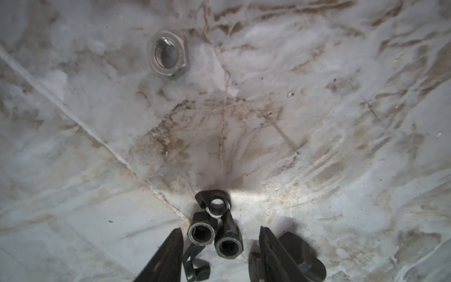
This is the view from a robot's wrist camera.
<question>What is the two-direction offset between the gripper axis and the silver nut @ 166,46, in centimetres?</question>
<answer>Move the gripper 3.1cm left and 9.6cm up.</answer>
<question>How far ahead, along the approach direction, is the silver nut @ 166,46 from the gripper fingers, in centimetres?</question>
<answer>Roughly 4.8cm.</answer>
